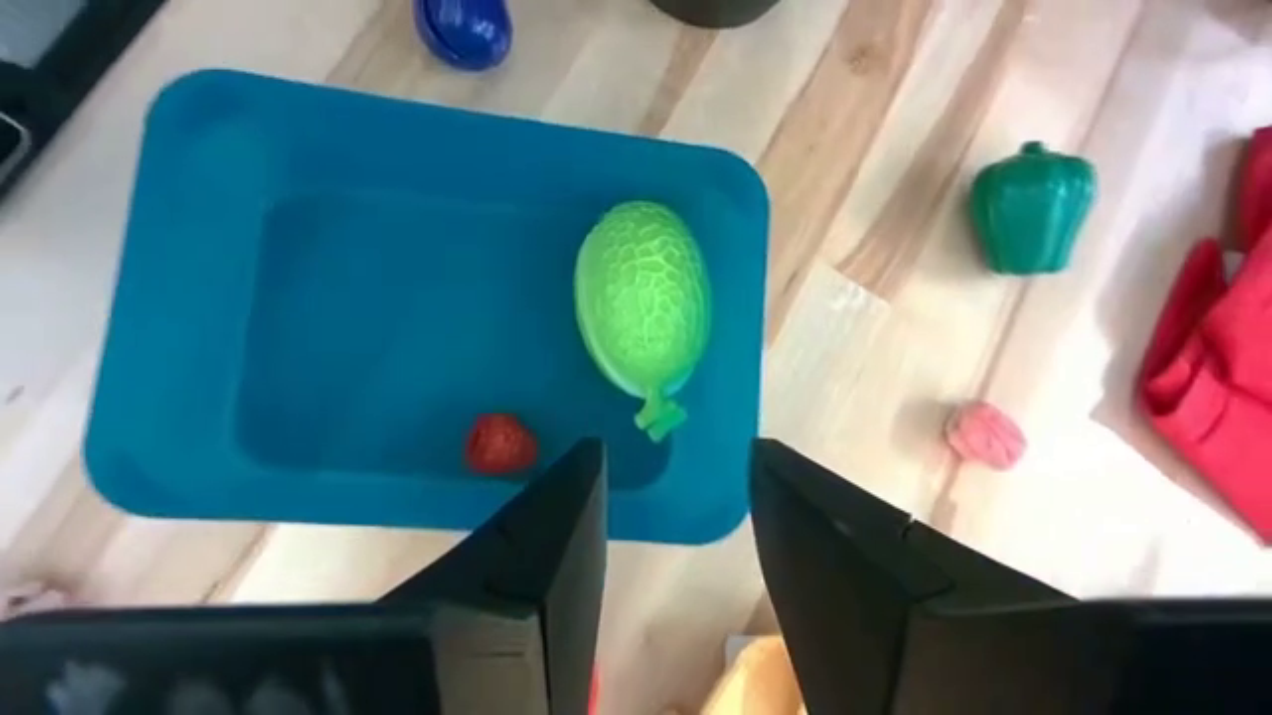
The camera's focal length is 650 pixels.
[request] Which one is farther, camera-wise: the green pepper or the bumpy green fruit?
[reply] the green pepper
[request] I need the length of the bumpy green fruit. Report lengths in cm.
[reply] 9 cm
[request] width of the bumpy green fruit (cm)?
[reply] 5 cm
